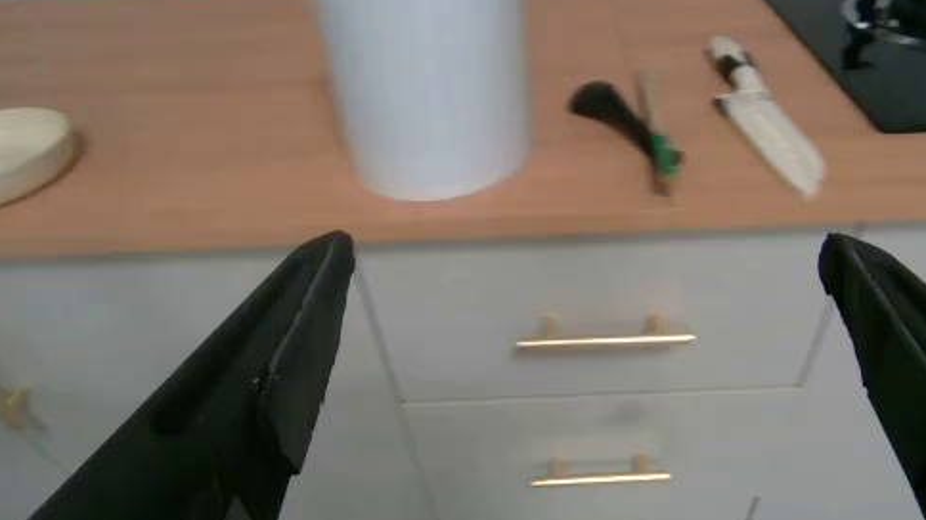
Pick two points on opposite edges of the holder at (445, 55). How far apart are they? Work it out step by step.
Real span ≈ 11.5 cm
Endpoints: (331, 65), (523, 49)
Apparent span = √((523 − 331)² + (65 − 49)²) = 193 px
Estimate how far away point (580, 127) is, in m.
0.463
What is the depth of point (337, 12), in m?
0.329
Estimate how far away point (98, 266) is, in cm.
41.8
